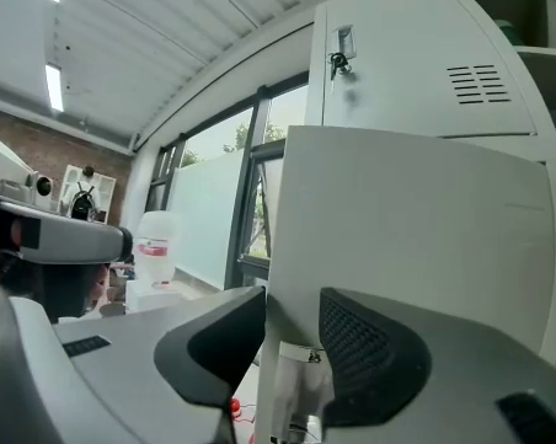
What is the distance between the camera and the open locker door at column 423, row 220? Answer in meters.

0.10

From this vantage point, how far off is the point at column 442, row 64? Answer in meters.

0.13

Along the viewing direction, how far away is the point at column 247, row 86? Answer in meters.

1.51

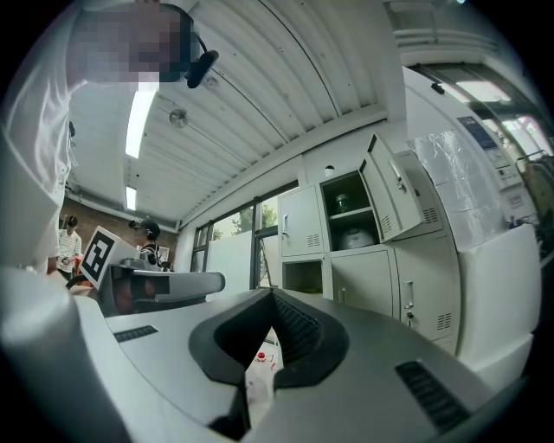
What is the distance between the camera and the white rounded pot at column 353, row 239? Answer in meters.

0.69

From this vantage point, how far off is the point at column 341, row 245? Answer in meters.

0.73

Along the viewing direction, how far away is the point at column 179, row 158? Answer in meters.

1.72

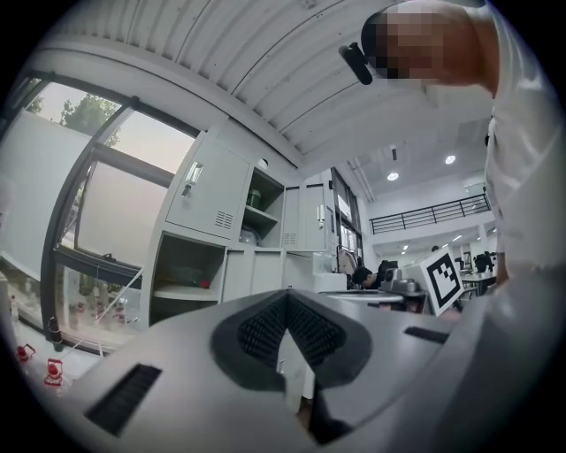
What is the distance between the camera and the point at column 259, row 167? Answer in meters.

0.72

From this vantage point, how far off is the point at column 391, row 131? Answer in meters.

1.04

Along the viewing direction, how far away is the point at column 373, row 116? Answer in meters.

1.03

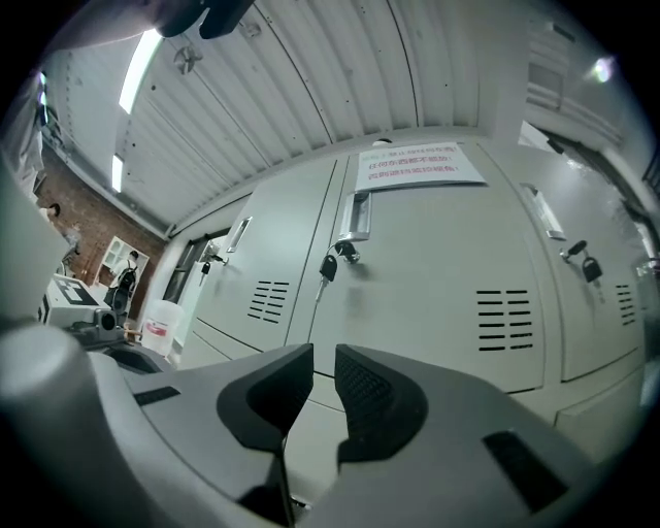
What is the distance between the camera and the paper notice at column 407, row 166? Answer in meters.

0.23

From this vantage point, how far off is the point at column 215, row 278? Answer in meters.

0.31

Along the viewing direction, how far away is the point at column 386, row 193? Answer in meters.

0.22

